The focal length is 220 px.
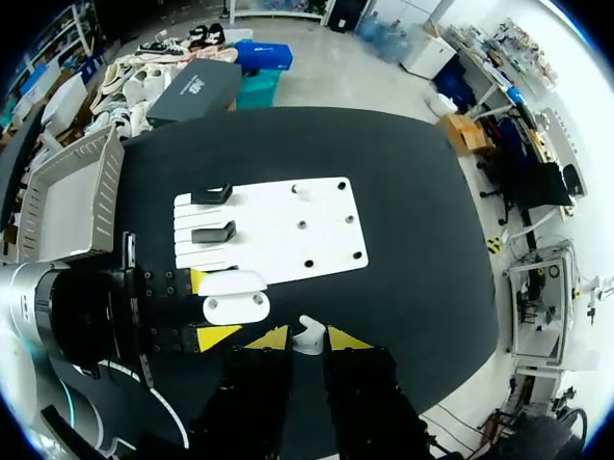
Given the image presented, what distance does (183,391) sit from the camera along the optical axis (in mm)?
237

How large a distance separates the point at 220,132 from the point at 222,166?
0.081 metres

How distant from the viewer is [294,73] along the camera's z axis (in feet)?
4.938

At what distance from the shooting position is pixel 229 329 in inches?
5.58

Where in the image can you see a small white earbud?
(307, 334)

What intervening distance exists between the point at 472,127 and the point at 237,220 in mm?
2395

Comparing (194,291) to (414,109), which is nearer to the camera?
(194,291)

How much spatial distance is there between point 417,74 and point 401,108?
951mm

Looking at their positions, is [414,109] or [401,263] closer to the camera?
[401,263]

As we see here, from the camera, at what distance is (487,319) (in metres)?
0.386

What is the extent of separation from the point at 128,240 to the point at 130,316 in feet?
0.208

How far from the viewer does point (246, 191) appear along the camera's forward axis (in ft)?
1.100

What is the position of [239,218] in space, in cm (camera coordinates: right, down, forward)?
(-10.2, -1.8, 32.2)

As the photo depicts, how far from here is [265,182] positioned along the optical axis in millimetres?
355

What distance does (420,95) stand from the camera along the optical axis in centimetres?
180.4

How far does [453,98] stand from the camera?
1766mm

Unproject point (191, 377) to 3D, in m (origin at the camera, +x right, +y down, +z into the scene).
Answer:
(-0.182, 0.226, 0.249)

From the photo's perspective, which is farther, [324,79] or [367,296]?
[324,79]
